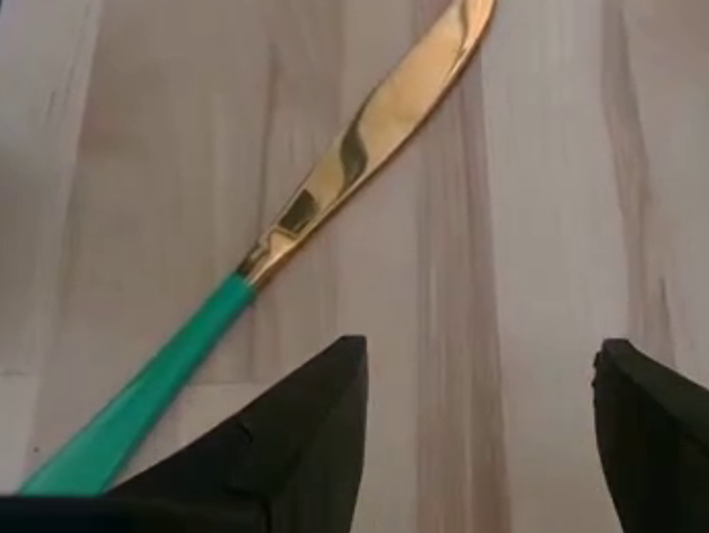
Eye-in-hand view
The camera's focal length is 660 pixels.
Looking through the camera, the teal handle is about 19.0 centimetres away.
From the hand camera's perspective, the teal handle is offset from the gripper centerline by 7.2 centimetres down.
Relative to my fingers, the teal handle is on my left.
